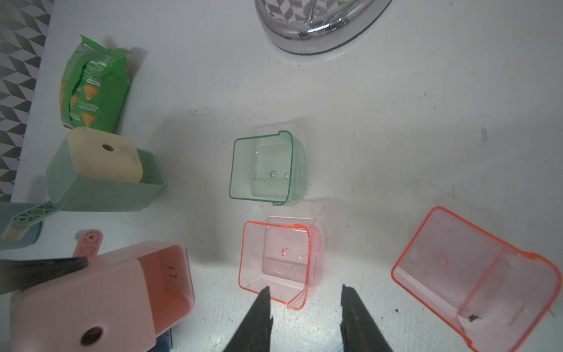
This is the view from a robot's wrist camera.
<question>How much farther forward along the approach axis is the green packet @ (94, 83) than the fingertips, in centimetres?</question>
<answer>Around 23.2 centimetres to go.</answer>
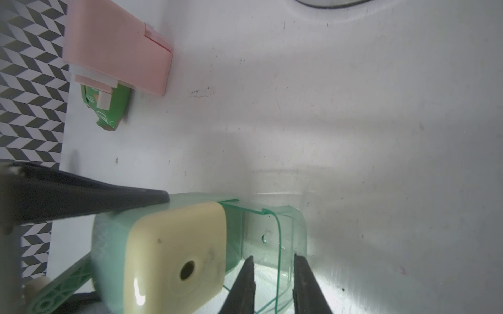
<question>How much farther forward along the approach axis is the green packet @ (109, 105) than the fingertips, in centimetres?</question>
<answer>Around 16.0 centimetres to go.</answer>
